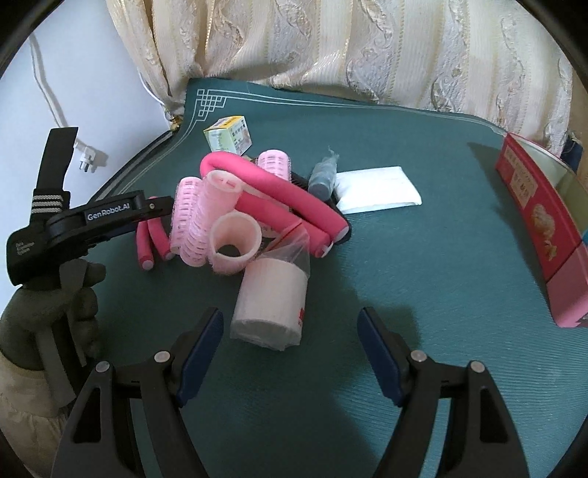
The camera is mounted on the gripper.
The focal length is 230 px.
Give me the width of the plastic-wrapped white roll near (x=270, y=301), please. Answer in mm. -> 35 mm
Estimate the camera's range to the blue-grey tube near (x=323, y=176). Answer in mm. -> 160 mm
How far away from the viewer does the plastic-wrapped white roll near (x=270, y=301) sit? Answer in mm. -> 106 mm
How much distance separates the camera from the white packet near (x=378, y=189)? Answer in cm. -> 17.2 cm
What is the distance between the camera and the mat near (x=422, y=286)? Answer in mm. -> 131 mm
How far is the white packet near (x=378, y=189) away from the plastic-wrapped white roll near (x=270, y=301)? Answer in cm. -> 13.0 cm
